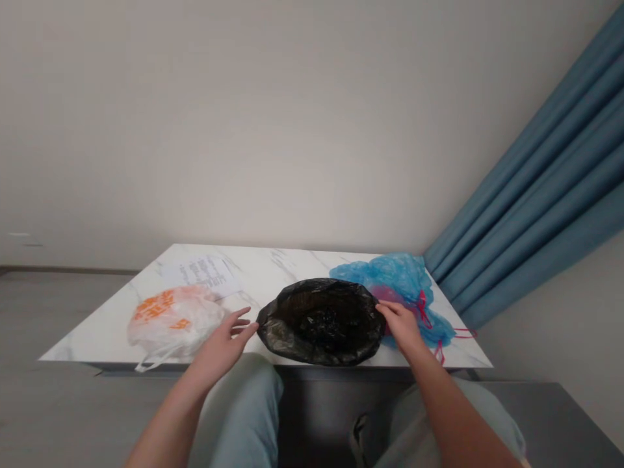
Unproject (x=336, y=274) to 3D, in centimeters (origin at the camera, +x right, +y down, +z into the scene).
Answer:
(9.7, 20.6, 76.9)

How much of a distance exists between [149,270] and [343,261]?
802mm

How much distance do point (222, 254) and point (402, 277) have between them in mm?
775

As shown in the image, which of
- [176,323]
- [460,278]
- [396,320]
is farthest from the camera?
[460,278]

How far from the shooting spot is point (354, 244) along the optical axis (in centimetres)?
189.6

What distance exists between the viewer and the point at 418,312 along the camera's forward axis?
614 mm

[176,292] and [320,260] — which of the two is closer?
[176,292]

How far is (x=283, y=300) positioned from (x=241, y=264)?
1.532 feet

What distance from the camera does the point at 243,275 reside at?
0.837 metres

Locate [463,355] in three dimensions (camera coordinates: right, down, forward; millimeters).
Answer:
(466, 498, 581)

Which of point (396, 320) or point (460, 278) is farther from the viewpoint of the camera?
point (460, 278)

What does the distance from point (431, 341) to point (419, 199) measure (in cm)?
153.2

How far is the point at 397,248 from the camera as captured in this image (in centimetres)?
181.1

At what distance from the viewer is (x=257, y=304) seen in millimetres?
722

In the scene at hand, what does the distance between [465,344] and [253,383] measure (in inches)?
25.89

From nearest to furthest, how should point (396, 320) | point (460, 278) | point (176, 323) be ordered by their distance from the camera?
point (396, 320), point (176, 323), point (460, 278)

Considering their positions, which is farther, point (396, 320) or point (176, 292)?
point (176, 292)

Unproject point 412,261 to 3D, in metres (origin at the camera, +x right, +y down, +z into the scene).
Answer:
(0.407, 0.151, 0.795)

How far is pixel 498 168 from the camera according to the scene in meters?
0.617

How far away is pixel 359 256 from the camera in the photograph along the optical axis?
992 millimetres

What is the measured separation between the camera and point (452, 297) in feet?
2.633

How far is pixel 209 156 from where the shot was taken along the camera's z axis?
1.664 m

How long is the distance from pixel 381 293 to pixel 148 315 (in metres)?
0.667
